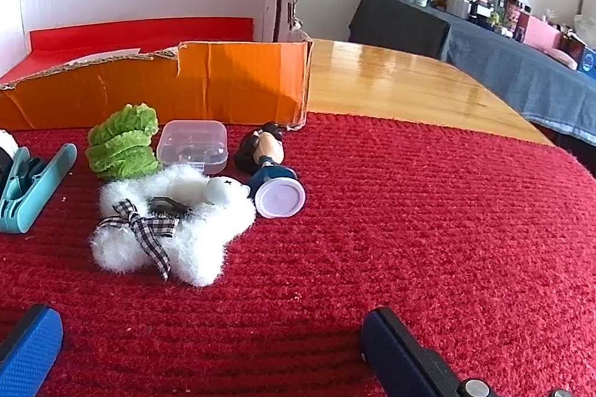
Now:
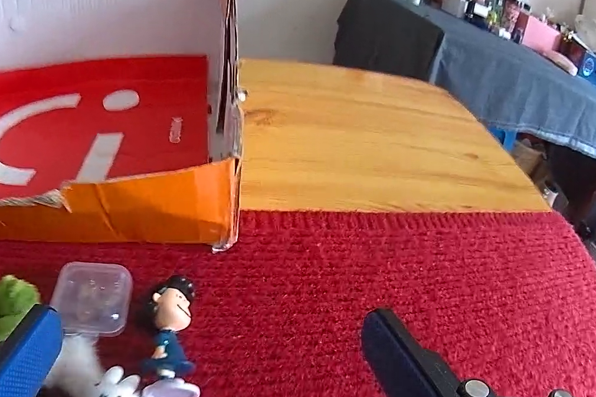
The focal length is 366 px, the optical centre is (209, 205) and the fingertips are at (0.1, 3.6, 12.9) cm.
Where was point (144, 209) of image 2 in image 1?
[239, 78]
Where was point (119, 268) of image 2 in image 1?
[215, 125]
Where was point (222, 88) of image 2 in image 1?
[273, 32]
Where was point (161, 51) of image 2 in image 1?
[212, 13]
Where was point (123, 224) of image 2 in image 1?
[215, 98]
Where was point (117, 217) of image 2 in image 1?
[213, 87]
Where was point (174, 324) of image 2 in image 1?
[273, 154]
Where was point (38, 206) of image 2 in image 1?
[155, 61]
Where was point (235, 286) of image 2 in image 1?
[310, 149]
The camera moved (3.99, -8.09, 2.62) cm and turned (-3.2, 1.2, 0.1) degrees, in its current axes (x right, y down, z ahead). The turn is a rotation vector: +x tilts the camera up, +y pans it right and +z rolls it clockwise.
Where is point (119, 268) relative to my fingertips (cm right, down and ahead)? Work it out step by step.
Same point in image 1: (215, 125)
Lens distortion: small
With the camera's turn undone = (215, 125) rotated by (3.2, -1.2, -0.1) degrees = (207, 103)
Disparity in y = 103 − 268 = -165 px
Pixels from centre = 103 − 205 = -102 px
Depth = (focal length × move down − pixels from centre × move ahead) / disparity = (366 × (-8.09) − (-102) × 2.62) / (-165) = (-2960.94 − (-267.24)) / (-165) = -2693.7 / (-165) = 16.3 cm
Right of the camera = (x − centre x) × depth / focal length = (119 − 209) × 16.3 / 366 = -4.0 cm
Down from the camera = (y − centre y) × depth / focal length = (268 − 205) × 16.3 / 366 = 2.8 cm
Offset = (right, down, depth) − fingertips = (-4.0, 2.8, 16.3) − (0.1, 3.6, 12.9) = (-4.1, -0.8, 3.4) cm
Would closing now pinch that exact spot? no
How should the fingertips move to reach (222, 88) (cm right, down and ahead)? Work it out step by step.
Same point in image 1: (273, 32)
Lens distortion: too large to triangulate
Estimated depth ≈ 25.7 cm
Right of the camera ≈ 0.9 cm
Down from the camera ≈ -8.6 cm
Offset = (right, down, depth) − fingertips = (0.9, -8.6, 25.7) − (0.1, 3.6, 12.9) = (0.8, -12.2, 12.8) cm
Would closing now pinch that exact spot? no
